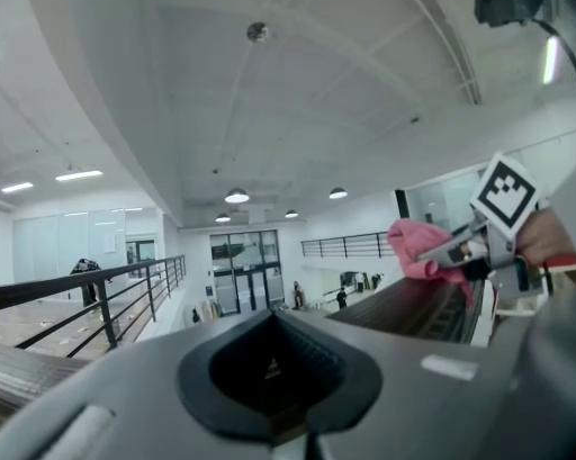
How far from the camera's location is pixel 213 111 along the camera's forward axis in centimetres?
250.5

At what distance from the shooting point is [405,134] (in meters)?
3.611

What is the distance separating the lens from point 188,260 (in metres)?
6.066

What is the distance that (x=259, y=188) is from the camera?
245.35 inches

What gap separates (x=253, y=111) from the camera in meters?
2.774

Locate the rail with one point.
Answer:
(413, 306)

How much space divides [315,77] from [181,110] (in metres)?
2.362

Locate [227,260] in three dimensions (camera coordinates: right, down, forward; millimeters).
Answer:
(-2648, 1365, 7113)

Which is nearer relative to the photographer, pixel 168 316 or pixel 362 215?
pixel 168 316

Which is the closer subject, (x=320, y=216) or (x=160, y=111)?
(x=160, y=111)

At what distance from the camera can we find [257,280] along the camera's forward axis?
771.2cm

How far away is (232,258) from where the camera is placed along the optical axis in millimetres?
7224

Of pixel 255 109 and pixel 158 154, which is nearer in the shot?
pixel 158 154

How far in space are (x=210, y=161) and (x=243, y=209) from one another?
2.348 metres

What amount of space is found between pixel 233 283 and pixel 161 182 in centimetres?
575.8

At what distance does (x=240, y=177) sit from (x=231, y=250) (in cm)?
351.2

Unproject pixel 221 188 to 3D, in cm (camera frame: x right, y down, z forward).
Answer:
(-237.4, -150.0, 562.4)

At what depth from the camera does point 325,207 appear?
6.597m

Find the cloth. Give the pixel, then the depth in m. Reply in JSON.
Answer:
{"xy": [419, 250], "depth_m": 0.240}
